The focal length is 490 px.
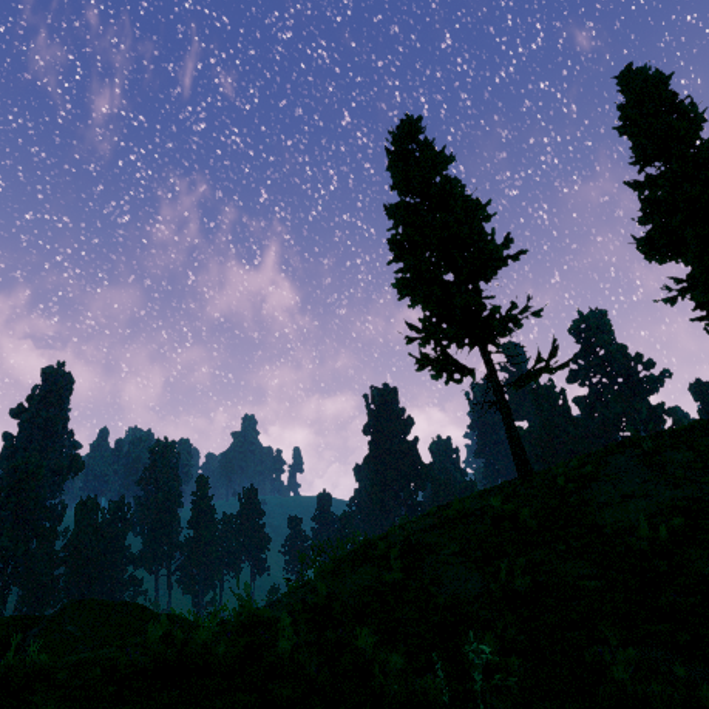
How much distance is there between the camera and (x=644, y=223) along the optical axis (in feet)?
71.7

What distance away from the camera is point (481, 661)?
11.6ft

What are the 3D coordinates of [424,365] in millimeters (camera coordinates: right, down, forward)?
(2468, 334, 18128)

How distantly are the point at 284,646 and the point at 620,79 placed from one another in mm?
26718

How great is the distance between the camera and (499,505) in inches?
460

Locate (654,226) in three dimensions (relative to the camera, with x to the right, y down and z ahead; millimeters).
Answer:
(12145, -5289, 20558)

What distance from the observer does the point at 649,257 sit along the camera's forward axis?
67.2ft

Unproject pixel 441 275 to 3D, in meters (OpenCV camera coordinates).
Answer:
(3.18, -2.99, 18.48)

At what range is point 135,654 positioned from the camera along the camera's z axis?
16.8ft

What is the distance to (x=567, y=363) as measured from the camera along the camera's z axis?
16984mm

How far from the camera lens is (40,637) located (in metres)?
9.39

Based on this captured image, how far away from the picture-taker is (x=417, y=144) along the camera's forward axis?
22.9m

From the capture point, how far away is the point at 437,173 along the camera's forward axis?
21372 millimetres

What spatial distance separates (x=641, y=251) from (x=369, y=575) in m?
17.8
